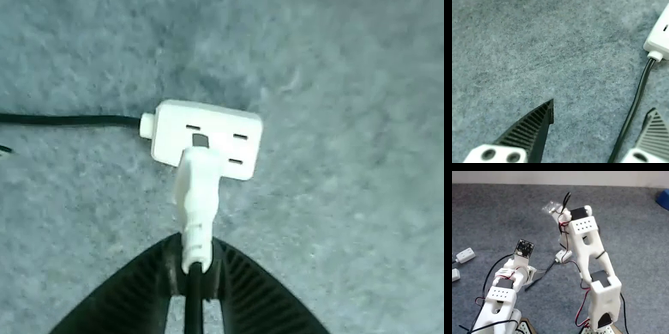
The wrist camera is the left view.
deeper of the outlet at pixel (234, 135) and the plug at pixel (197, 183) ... outlet
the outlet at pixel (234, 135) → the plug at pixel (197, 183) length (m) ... 0.066
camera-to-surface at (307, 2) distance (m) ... 0.178
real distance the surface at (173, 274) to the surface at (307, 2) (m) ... 0.136
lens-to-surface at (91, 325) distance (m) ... 0.085
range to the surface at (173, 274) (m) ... 0.113
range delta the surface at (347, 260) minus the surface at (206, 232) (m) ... 0.106
